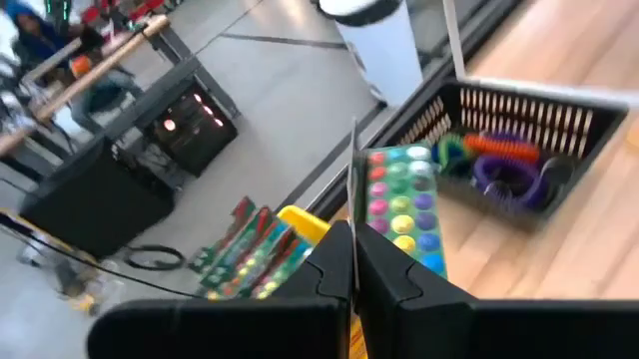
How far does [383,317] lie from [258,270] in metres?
0.165

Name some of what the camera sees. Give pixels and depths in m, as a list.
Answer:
- crayon box [399, 204]: 0.142 m

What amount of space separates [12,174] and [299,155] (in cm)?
194.0

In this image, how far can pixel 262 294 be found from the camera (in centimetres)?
21.0

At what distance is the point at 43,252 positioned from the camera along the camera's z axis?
2.516m

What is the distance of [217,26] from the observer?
3.963 meters

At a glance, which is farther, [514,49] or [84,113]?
[84,113]

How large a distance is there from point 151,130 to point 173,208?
54.1 cm

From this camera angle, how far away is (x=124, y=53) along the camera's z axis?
2.112 m

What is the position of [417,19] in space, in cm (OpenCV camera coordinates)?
(71.7, -122.2, 240.6)

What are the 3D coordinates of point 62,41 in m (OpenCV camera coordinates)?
(-1.892, -1.029, 2.331)

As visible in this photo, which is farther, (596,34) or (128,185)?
(128,185)

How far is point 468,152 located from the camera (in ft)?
0.981

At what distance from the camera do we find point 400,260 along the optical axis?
0.246 feet

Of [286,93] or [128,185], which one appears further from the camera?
[286,93]

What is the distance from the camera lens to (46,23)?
2.482 meters

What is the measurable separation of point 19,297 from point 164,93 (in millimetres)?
1812

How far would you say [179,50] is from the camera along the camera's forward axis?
2275 millimetres
